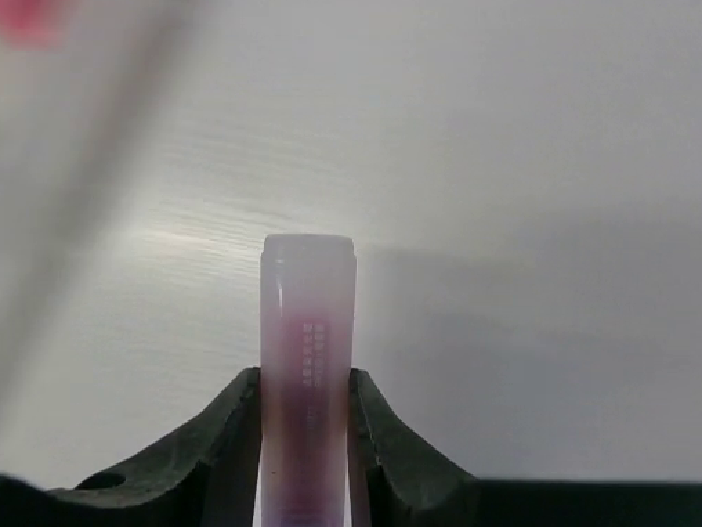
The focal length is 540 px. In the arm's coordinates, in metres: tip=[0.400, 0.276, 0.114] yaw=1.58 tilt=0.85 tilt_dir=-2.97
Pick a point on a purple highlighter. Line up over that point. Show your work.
Purple highlighter: pixel (307, 401)
Going straight down, the gripper lands at: (304, 382)
Error right in the picture ≈ 0.003 m
Error up in the picture ≈ -0.003 m
Picture right, in the arm's axes = (cos(yaw), sin(yaw)) = (cos(1.58), sin(1.58)) = (-0.009, 1.000)
Picture up, in the arm's axes = (-sin(yaw), cos(yaw)) = (-1.000, -0.009)
Move = error right × picture right + error up × picture up = 0.003 × (-0.009, 1.000) + (-0.003) × (-1.000, -0.009) = (0.003, 0.003) m
Goal = tip + move = (0.400, 0.276) + (0.003, 0.003) = (0.403, 0.279) m
Length of the move = √(0.003² + 0.003²) = 0.004 m
Already lined up (within 0.02 m)? 0.004 < 0.02, so yes
